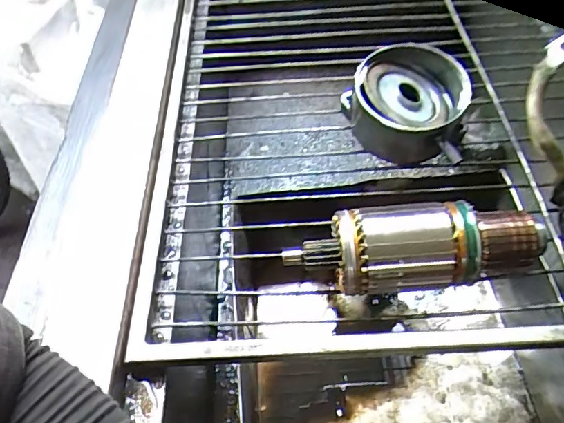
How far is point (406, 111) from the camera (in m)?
0.366
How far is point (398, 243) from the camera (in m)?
0.293
